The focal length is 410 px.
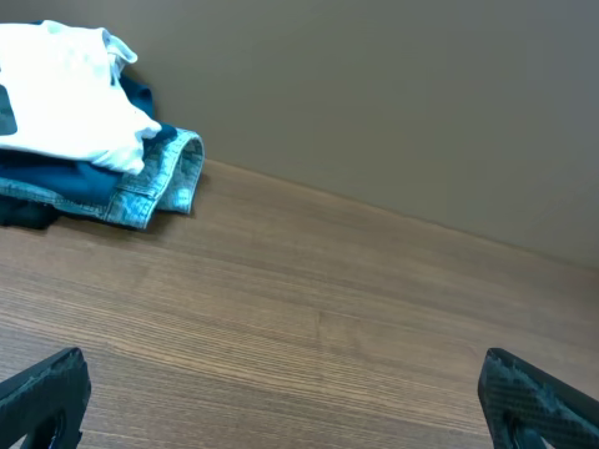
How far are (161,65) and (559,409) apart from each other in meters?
0.564

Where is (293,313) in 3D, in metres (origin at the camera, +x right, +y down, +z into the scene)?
(-0.006, 0.082, 0.374)

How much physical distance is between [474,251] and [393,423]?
1.293ft

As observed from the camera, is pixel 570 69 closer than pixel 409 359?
No

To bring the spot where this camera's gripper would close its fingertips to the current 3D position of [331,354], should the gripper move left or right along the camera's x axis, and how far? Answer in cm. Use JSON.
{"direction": "right", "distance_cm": 3.0}

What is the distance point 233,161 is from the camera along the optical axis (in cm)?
60.4

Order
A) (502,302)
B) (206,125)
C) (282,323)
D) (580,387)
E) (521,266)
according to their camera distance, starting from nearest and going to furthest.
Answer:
(282,323)
(580,387)
(502,302)
(206,125)
(521,266)

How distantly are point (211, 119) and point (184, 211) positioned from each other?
17.4 cm

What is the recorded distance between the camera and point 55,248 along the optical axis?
1.131ft

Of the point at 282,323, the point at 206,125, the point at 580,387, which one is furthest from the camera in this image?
the point at 206,125

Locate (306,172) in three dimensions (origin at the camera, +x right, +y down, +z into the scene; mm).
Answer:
(10, -78, 615)

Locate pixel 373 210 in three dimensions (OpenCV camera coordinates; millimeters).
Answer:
(115, -22, 635)

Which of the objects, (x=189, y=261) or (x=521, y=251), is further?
(x=521, y=251)

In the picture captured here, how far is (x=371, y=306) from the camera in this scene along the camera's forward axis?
42.3cm

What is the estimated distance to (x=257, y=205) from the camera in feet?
1.733

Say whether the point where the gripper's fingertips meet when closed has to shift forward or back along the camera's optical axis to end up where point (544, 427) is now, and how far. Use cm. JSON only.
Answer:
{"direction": "back", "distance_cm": 2.1}

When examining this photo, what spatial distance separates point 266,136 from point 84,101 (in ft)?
0.833

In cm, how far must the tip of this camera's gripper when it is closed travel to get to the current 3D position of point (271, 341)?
24.9

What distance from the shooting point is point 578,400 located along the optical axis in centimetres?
6.9

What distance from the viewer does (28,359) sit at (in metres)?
0.254

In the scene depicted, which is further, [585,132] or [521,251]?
[521,251]

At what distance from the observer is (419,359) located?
1.232 ft

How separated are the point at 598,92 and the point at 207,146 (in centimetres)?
53.9

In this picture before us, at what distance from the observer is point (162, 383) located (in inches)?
10.68

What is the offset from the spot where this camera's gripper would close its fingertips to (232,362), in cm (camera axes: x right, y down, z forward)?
(-4.7, 7.1, 21.0)

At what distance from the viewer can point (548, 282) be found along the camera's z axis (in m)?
0.618

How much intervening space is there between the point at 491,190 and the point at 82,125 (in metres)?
0.563
